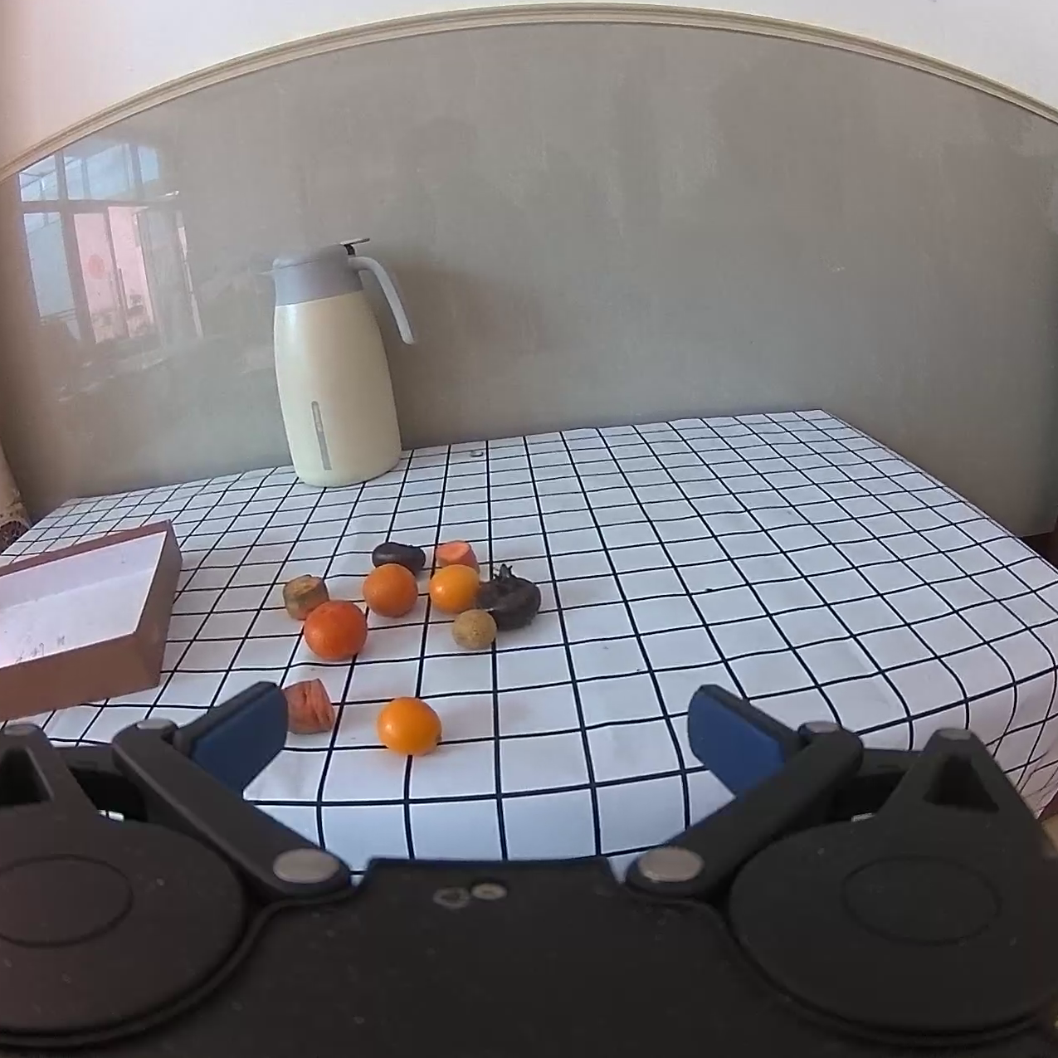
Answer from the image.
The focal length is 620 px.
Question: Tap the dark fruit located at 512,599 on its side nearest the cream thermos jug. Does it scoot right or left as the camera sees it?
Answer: right

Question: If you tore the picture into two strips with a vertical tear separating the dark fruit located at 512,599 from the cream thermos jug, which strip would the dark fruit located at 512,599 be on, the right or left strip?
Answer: right

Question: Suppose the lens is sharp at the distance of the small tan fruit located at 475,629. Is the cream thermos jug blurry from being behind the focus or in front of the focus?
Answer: behind the focus

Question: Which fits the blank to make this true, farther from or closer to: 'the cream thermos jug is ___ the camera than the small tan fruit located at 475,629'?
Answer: farther from

